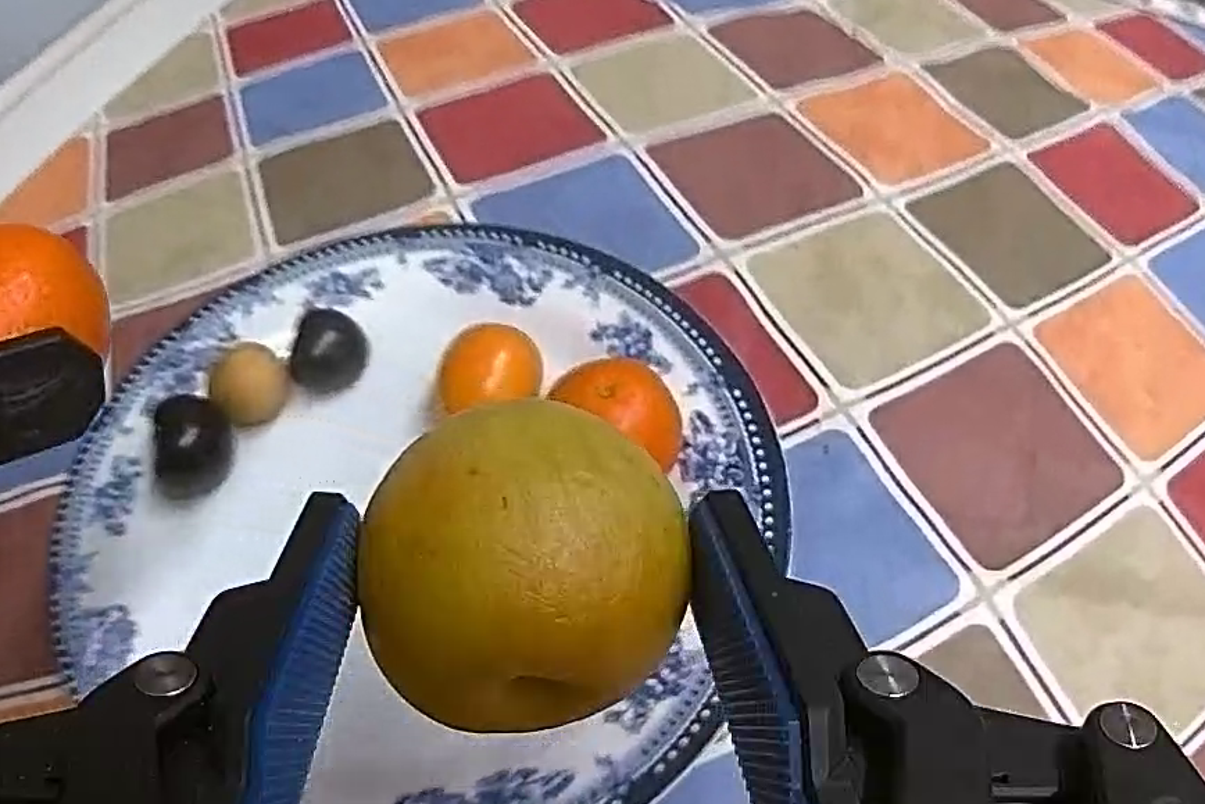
**If the screen darkens row by row starting at the top, which of the green-yellow fruit at (522, 550) or the small orange at (13, 281) goes dark first? Answer in JSON.**
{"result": "the small orange"}

**Which word wrongly describes where the small orange at (13, 281) is relative to the green-yellow fruit at (522, 550), right or left? Answer in JSON.**
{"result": "right"}

**Seen by the camera, which item is not farther right, the green-yellow fruit at (522, 550) or the small orange at (13, 281)? Answer in JSON.**
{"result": "the small orange"}

**If a banner gradually covered the image from the bottom up, which of the green-yellow fruit at (522, 550) or the small orange at (13, 281) would be hidden first? Answer in JSON.**
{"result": "the green-yellow fruit"}

